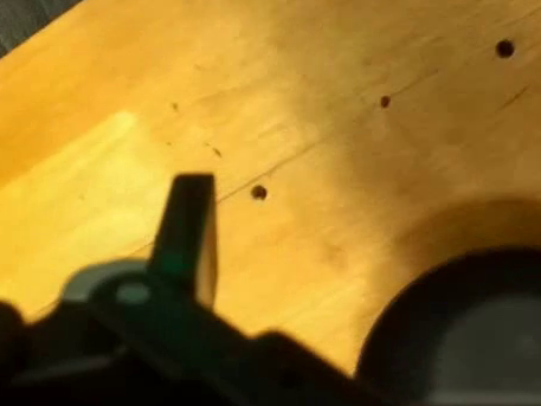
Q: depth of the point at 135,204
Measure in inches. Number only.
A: 21.0
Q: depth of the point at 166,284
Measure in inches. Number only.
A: 4.6
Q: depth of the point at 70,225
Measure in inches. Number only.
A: 21.6
